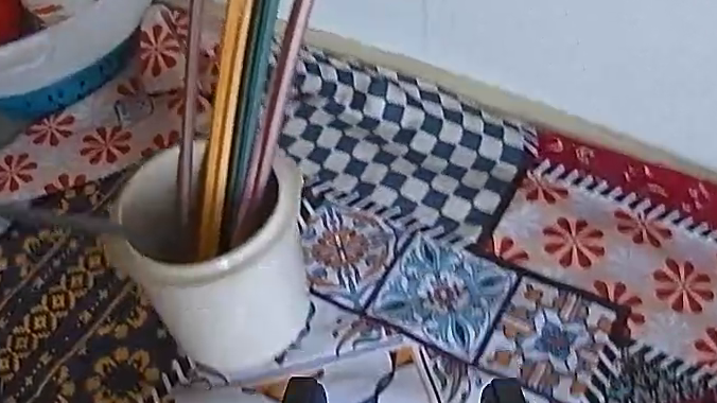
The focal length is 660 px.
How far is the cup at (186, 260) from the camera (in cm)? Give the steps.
True size ≈ 8.8 cm
Edges: (114, 266), (301, 253)
Size in pixels = √((301 − 114)² + (266 − 253)²) = 187 px
Depth = focal length × true size / size in pixels = 660 × 8.8 / 187 = 31.1 cm
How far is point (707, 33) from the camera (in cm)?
31.0
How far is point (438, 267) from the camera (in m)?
0.380
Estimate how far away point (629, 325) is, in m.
0.353
